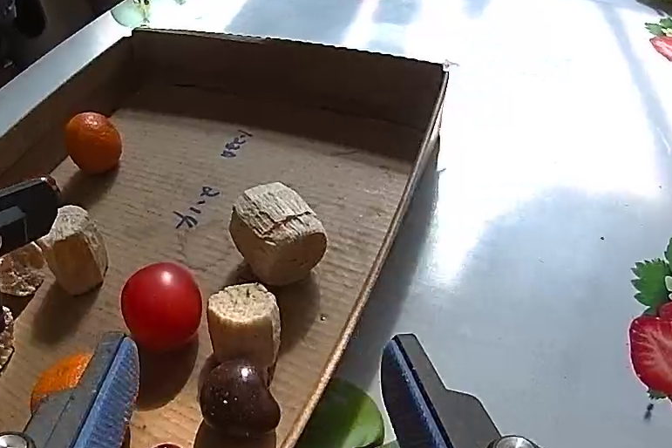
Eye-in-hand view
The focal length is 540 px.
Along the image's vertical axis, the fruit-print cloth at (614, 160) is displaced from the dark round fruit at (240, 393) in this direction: up.
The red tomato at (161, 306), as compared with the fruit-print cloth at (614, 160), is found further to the left in the image.
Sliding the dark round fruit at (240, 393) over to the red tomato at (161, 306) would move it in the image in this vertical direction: up.
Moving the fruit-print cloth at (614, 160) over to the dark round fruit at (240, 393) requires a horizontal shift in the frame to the left.
